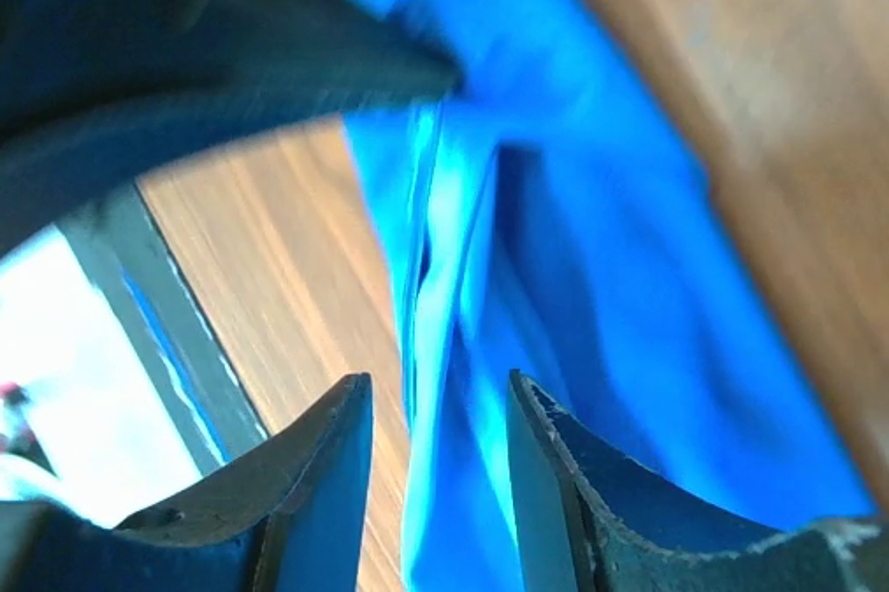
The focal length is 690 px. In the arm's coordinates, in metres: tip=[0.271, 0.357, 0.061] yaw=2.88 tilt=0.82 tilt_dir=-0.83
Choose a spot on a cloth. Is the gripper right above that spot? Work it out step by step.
Cloth: at (556, 245)
Going straight down, the gripper lands at: (551, 317)
Error right in the image ~ 0.000 m
Error up in the image ~ 0.020 m
Image right, in the arm's axes = (cos(yaw), sin(yaw)) = (cos(2.88), sin(2.88)) = (-0.966, 0.259)
Image up, in the arm's axes = (-sin(yaw), cos(yaw)) = (-0.259, -0.966)
Move = error right * image right + error up * image up = 0.000 * (-0.966, 0.259) + 0.020 * (-0.259, -0.966) = (-0.005, -0.019) m
Target = tip + move = (0.271, 0.357) + (-0.005, -0.019) = (0.266, 0.338) m
Distance to move = sqrt((-0.005)**2 + (-0.019)**2) = 0.01965 m
Lined up (within 0.02 m)? 0.01965 < 0.02, so yes
